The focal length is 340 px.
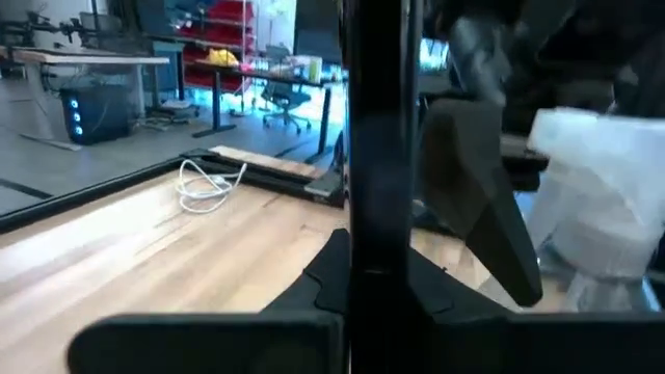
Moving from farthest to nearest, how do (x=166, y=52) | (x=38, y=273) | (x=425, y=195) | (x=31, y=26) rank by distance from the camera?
(x=166, y=52), (x=31, y=26), (x=38, y=273), (x=425, y=195)

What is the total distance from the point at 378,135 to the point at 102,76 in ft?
14.467

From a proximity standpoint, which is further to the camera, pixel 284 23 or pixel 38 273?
pixel 284 23

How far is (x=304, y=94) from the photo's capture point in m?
4.065

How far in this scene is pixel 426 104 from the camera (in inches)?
5.61

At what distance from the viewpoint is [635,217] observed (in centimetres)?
15.5

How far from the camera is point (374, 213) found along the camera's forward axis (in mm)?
67

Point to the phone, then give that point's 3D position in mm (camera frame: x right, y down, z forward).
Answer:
(378, 125), at (8, -12, 62)

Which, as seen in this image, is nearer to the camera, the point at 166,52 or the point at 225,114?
the point at 166,52

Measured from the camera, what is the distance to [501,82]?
0.167 metres

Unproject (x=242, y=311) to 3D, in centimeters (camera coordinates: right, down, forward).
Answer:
(-10.0, 13.0, 36.1)

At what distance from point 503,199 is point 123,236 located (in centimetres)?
49.8

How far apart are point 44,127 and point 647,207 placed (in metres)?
4.398

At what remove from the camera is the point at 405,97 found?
0.061 m

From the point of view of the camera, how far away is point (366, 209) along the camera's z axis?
0.067 metres

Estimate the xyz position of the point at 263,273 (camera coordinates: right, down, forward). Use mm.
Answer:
(-91, 105, 425)

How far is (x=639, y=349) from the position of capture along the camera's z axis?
36 mm
